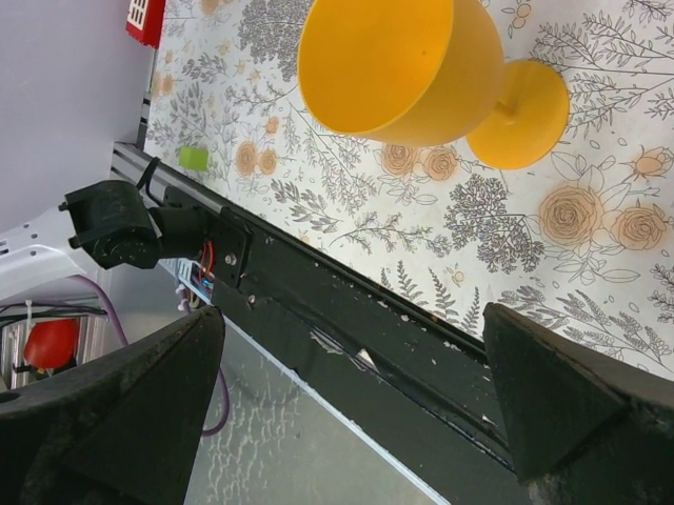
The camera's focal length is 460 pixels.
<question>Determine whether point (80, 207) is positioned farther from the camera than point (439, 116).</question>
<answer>yes</answer>
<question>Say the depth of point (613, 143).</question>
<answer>About 27.4 cm from the camera.</answer>
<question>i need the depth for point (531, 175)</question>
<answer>30.9 cm, roughly.</answer>
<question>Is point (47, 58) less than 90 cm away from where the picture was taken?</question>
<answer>yes</answer>
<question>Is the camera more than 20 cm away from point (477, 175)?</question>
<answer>yes</answer>
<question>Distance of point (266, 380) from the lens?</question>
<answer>The depth is 51.2 cm.</answer>
